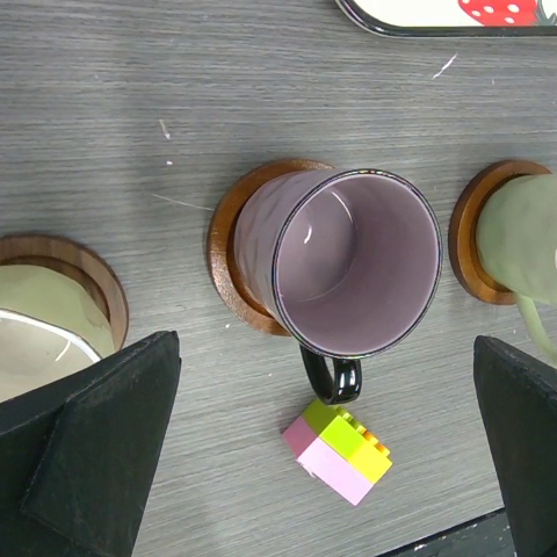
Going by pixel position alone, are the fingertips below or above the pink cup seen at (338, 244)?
Below.
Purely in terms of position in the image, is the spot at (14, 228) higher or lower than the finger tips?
Higher.
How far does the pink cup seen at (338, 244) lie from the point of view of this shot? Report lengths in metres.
Approximately 0.31 m.
